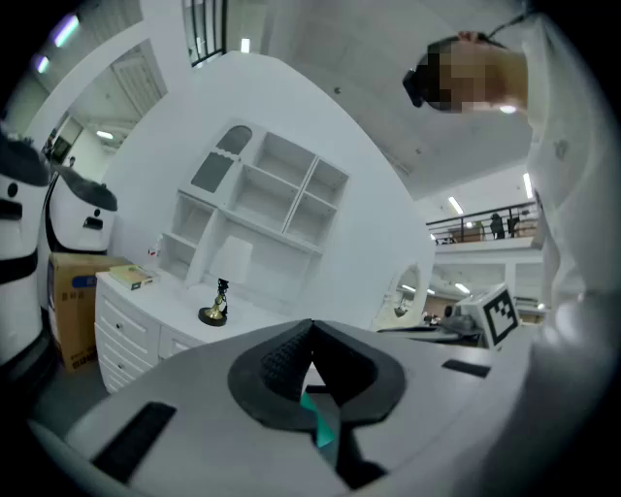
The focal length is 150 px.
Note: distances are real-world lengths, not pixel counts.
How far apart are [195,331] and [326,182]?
1300 mm

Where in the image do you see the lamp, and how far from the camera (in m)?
[222,290], 0.571 m

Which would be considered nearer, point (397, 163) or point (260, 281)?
point (260, 281)

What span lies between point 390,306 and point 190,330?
1.624 meters

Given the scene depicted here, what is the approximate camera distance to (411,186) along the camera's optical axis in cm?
491.9

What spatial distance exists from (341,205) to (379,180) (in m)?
0.834

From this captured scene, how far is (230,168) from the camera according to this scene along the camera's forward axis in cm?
76.5

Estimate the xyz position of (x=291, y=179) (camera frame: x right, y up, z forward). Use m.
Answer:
(-0.154, 0.573, 1.135)

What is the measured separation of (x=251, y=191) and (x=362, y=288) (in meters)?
1.261

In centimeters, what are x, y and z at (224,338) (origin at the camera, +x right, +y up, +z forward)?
(-33.5, -35.2, 47.3)

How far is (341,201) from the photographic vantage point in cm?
100.6

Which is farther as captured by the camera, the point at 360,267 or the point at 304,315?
the point at 360,267

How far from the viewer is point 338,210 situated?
989 mm

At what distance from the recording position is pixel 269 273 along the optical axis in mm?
1061

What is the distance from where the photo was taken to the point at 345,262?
1.232m

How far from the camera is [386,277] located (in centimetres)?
140.3

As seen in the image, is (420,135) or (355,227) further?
(420,135)

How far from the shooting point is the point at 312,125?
121.4cm
